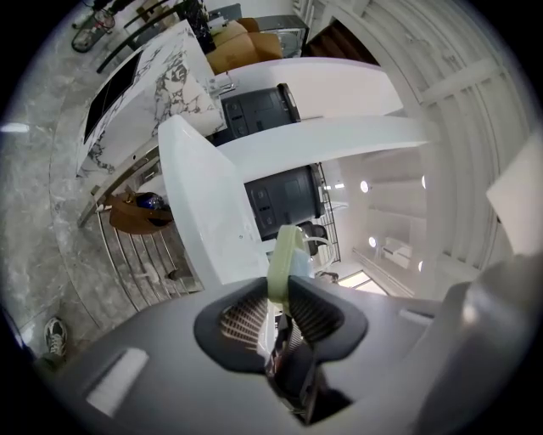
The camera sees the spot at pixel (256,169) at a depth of 64.7 centimetres.
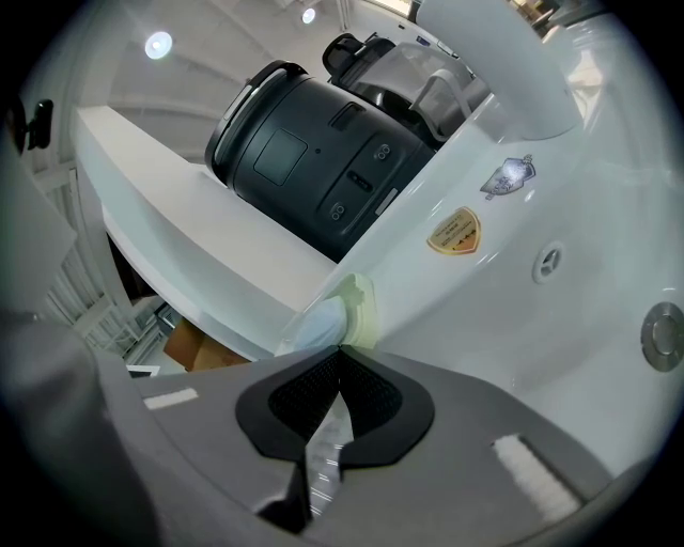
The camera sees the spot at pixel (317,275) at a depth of 39.7 centimetres.
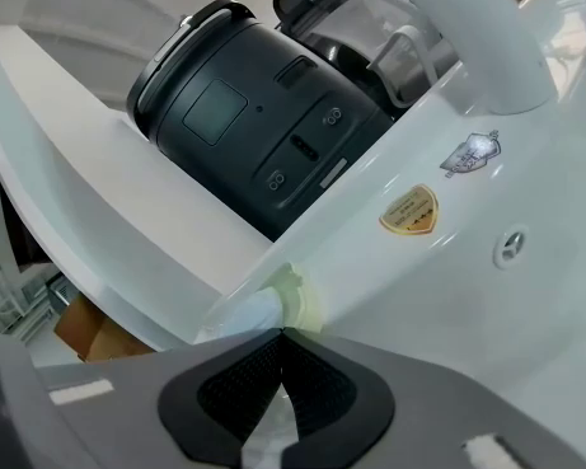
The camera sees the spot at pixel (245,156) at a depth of 46.5 centimetres.
